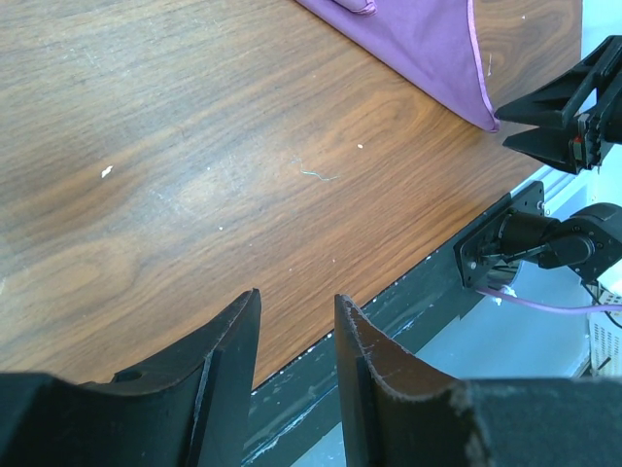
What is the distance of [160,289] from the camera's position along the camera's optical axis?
11.04 inches

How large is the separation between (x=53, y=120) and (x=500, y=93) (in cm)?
46.2

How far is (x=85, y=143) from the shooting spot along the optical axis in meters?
0.232

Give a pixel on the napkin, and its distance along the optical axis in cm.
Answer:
(418, 34), 36.2 cm

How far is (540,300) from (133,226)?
67.3 cm

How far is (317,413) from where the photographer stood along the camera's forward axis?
0.403 meters

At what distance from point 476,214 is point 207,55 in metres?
0.381

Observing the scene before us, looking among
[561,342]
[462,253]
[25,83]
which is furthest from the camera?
[561,342]

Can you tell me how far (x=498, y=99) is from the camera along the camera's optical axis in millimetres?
463

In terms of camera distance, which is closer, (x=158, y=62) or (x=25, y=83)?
(x=25, y=83)

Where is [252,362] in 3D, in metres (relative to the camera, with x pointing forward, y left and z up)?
(0.124, 0.021, -0.041)

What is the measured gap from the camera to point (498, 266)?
53.2 centimetres

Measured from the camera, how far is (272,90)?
0.963ft

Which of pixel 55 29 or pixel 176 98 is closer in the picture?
pixel 55 29

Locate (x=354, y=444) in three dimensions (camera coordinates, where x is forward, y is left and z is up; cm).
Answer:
(7.7, -0.8, -4.2)

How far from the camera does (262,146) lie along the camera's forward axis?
300 mm

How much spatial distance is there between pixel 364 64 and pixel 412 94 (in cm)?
6.8

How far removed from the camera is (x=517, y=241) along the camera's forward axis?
1.588 ft
